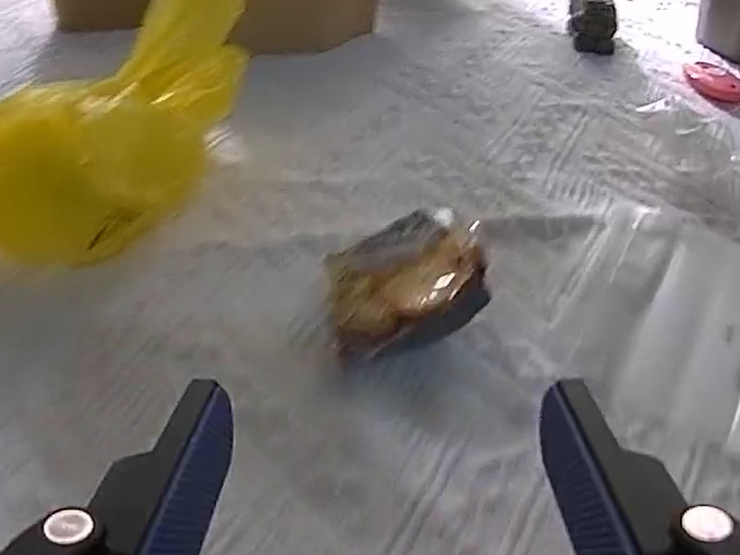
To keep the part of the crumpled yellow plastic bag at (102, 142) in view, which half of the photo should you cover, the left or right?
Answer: right
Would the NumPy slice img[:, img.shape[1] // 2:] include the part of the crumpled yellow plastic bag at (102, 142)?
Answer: no
